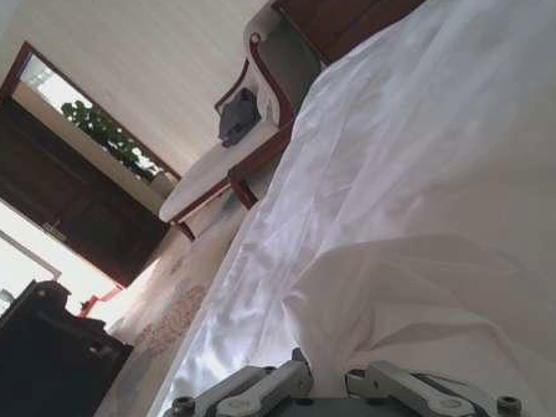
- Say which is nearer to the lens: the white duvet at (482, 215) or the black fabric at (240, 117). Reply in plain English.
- The white duvet is nearer.
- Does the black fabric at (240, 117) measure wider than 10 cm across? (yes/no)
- Yes
